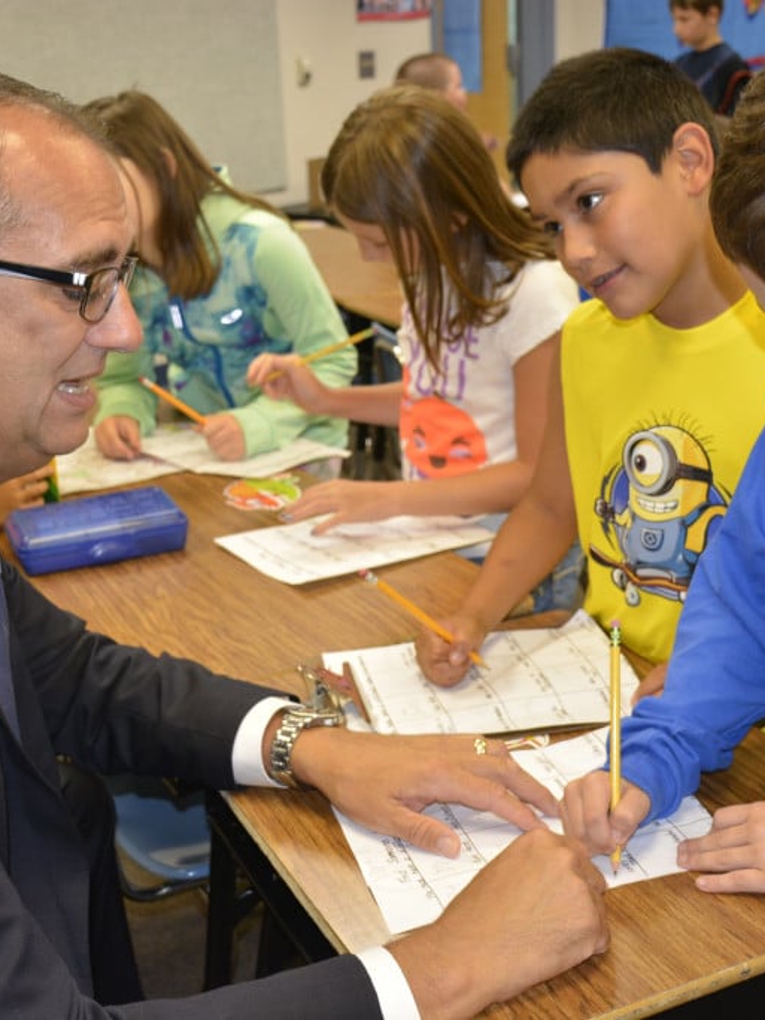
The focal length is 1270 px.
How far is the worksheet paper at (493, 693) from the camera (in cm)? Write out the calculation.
Endpoints: (331, 673), (602, 630)
Actual span ≈ 32.6 cm
Apparent span = √((602 − 331)² + (673 − 630)²) = 274 px
Depth = focal length × actual span ÷ apparent span = 1270 × 32.6 ÷ 274 = 151.1 cm
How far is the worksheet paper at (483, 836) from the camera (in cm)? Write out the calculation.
Endpoints: (363, 879), (699, 801)
Actual span ≈ 32.2 cm
Apparent span = √((699 − 363)² + (879 − 801)²) = 345 px
Depth = focal length × actual span ÷ apparent span = 1270 × 32.2 ÷ 345 = 118.5 cm
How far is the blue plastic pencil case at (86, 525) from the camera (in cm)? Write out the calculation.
Endpoints: (10, 545), (185, 513)
Actual span ≈ 27.7 cm
Apparent span = √((185 − 10)² + (545 − 513)²) = 178 px
Depth = focal length × actual span ÷ apparent span = 1270 × 27.7 ÷ 178 = 197.6 cm
